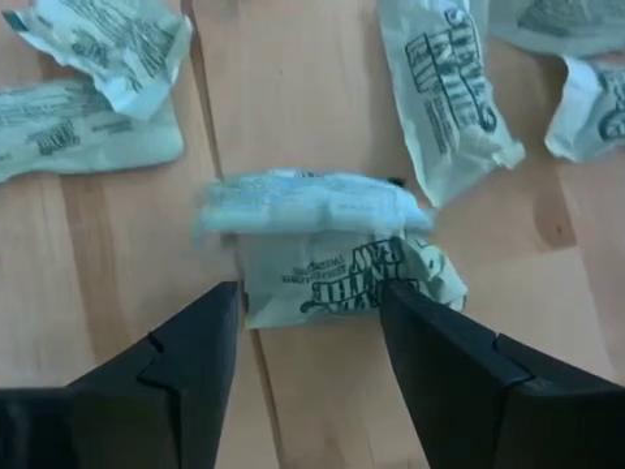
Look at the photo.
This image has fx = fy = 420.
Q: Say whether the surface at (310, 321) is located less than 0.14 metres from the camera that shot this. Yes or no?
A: yes
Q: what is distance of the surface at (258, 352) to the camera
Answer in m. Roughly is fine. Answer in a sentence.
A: The camera's distance to the surface at (258, 352) comes out to 0.11 metres.
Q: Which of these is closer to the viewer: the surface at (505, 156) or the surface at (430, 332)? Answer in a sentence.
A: Of the surface at (505, 156) and the surface at (430, 332), the camera is closer to the surface at (430, 332).
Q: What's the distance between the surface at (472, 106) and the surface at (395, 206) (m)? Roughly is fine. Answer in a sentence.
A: A straight line from the surface at (472, 106) to the surface at (395, 206) would be 0.03 metres long.
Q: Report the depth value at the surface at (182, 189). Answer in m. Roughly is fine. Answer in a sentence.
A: In camera coordinates, the surface at (182, 189) has a depth of 0.11 metres.
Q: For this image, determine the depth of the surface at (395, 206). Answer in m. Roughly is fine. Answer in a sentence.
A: The scene depth at the surface at (395, 206) is 0.10 metres.
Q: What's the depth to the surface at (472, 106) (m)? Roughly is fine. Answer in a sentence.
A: The surface at (472, 106) sits 0.11 metres from the camera.
